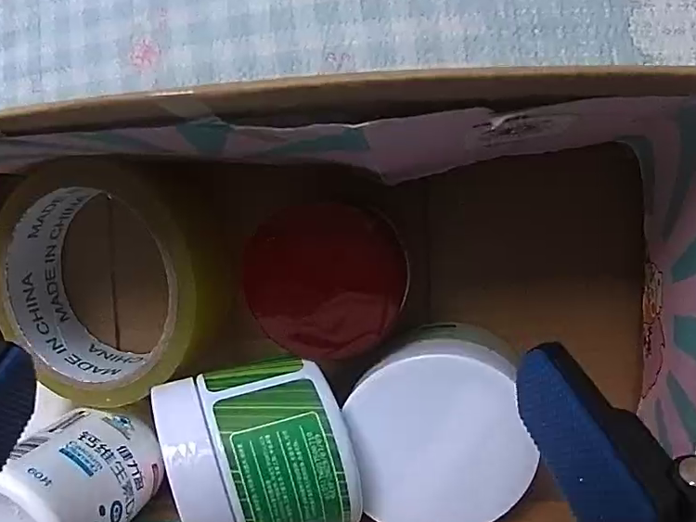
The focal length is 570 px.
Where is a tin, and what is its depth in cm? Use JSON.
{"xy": [326, 277], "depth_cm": 17.8}
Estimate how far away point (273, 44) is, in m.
0.22
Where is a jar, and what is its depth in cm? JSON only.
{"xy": [264, 458], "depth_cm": 15.4}
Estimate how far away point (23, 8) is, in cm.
26.2
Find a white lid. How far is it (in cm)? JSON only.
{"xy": [442, 444], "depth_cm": 16.0}
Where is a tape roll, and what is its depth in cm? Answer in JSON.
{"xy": [87, 282], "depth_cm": 24.7}
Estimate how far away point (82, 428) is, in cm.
18.5
